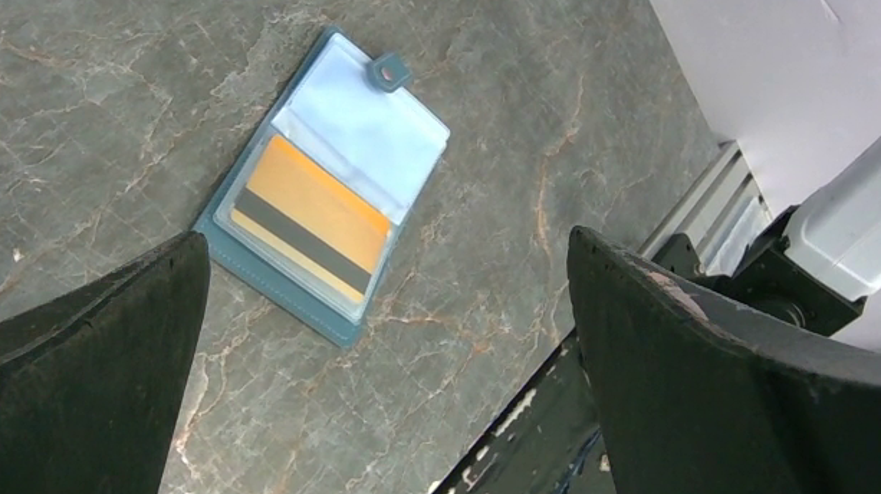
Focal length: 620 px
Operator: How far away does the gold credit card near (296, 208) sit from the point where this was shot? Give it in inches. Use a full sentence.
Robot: The gold credit card near (296, 208) appears at a camera distance of 13in.
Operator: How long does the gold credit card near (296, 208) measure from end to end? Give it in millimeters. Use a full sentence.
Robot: At its longest, the gold credit card near (296, 208) measures roughly 86mm.
